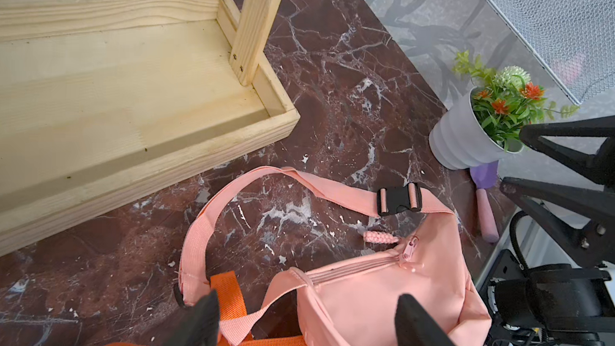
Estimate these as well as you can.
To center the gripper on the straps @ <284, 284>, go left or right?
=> Left!
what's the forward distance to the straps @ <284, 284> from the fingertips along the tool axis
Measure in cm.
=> I'd say 11.2cm.
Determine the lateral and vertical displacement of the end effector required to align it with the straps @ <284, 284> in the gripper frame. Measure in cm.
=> The gripper should go 2.0cm to the left and 12.7cm down.
